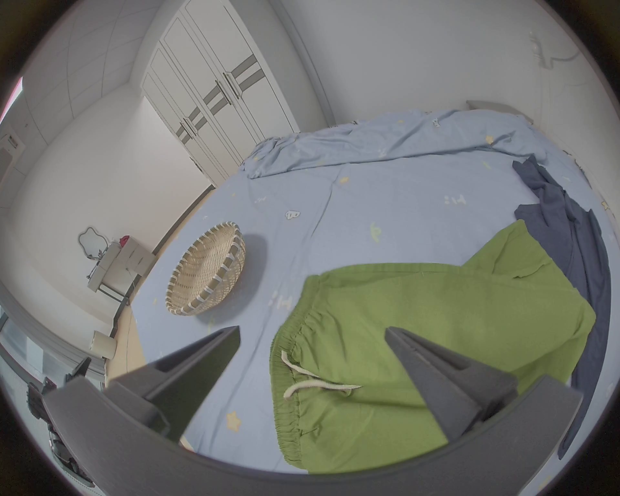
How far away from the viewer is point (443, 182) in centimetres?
32.4

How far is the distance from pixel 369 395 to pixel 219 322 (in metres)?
0.333

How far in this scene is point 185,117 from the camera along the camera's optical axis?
45.64 inches

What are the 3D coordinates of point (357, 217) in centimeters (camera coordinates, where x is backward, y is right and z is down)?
(-36.9, 10.8, -6.9)

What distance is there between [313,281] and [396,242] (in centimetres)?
16.9

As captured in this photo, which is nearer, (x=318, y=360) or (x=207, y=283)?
(x=318, y=360)

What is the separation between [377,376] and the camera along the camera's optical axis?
15.5 centimetres

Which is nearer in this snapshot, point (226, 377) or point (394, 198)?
point (226, 377)

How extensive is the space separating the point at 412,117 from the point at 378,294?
0.685 metres

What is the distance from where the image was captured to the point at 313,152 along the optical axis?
0.633 meters

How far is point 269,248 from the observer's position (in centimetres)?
42.1

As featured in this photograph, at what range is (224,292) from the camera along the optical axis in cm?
33.4

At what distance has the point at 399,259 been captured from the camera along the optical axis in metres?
0.269

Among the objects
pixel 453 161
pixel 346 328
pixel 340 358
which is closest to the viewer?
pixel 340 358

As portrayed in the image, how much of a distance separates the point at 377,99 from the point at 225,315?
1.656m

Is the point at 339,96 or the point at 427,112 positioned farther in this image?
the point at 339,96

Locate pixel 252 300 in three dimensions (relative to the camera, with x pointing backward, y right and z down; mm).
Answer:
(-340, -124, 112)

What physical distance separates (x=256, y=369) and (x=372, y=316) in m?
0.215

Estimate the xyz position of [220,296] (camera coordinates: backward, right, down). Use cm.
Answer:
(-32.7, -19.2, 10.5)

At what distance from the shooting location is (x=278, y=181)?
0.667m

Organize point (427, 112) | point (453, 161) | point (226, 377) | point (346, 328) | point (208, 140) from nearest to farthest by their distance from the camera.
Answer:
point (346, 328)
point (226, 377)
point (453, 161)
point (427, 112)
point (208, 140)

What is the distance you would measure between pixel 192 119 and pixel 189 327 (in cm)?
187.5

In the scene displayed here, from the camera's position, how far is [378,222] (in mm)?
335
